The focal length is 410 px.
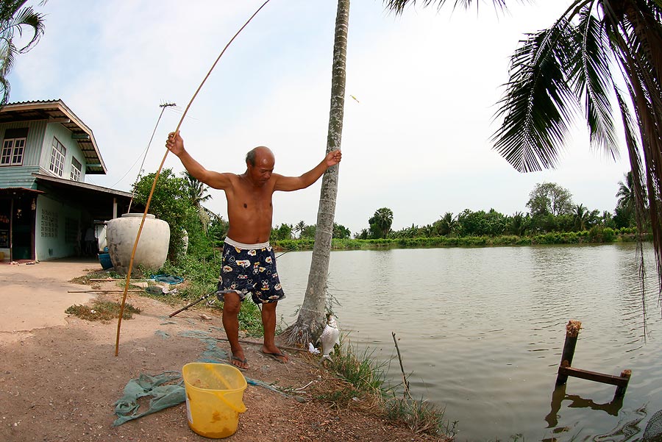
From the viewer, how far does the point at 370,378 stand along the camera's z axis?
425cm

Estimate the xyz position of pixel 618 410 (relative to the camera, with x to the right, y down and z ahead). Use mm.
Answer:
(3420, 2251, 4918)

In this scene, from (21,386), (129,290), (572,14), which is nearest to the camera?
(21,386)

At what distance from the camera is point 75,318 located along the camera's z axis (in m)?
4.41

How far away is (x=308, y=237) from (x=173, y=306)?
159 ft

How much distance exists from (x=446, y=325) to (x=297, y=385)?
577 cm

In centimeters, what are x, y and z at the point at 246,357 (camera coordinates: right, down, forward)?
(-81, 129, 393)

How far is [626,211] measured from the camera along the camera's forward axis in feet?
13.5

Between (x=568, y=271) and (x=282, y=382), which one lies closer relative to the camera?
(x=282, y=382)

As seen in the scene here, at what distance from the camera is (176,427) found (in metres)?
2.54

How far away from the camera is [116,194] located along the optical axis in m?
12.7

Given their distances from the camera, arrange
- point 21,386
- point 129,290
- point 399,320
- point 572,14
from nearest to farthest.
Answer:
point 21,386 < point 572,14 < point 129,290 < point 399,320

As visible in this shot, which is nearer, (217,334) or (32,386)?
(32,386)

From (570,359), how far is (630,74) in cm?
366

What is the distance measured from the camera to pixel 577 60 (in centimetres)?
495

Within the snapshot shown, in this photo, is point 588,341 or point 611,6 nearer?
point 611,6

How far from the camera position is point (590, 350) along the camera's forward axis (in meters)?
7.03

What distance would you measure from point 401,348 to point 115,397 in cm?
509

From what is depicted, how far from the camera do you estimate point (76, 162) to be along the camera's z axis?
1623 centimetres

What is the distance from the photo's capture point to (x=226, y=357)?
3842 mm

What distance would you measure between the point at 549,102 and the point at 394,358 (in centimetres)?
429

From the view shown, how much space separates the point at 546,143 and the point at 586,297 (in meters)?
7.52

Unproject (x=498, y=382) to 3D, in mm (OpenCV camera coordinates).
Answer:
(2281, 2195, 5629)
